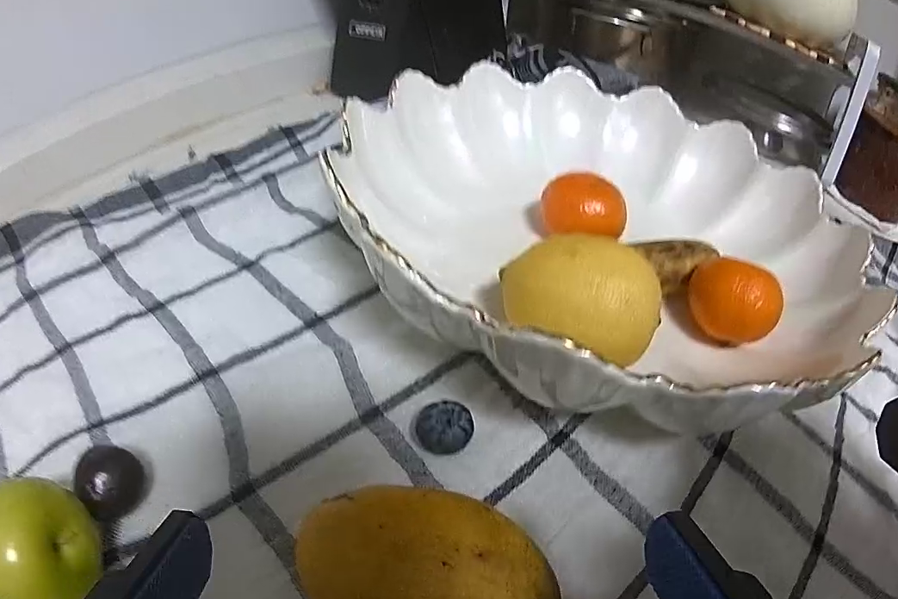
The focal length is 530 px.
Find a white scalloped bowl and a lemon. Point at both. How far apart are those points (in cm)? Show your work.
White scalloped bowl: at (436, 177), depth ~ 29.3 cm
Lemon: at (589, 290), depth ~ 17.8 cm
Gap across the image ~ 9.7 cm
Depth gap = 29.3 - 17.8 = 11.5 cm
Total distance = sqrt(gap across the image**2 + depth gap**2) = sqrt(9.7**2 + 11.5**2) = 15.0 cm
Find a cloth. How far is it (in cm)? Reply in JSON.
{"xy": [201, 321], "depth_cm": 23.6}
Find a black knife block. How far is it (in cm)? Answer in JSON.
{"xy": [436, 9], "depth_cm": 36.9}
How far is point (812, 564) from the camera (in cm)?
16.1
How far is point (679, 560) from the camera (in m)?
0.089
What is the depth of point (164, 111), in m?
0.358
